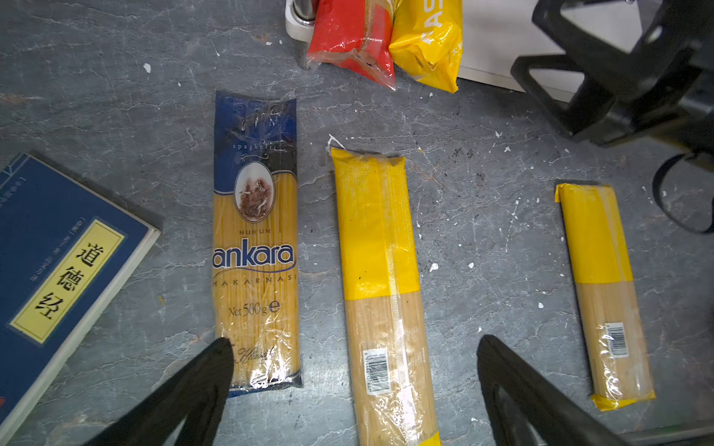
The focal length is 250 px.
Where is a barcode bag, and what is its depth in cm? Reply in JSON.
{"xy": [616, 342], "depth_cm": 31.5}
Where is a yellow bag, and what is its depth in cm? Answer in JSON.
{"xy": [427, 41], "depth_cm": 21.1}
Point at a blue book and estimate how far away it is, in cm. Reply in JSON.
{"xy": [75, 245], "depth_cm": 21.4}
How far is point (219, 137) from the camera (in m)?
0.248
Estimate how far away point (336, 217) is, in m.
0.285
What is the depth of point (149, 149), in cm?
25.3
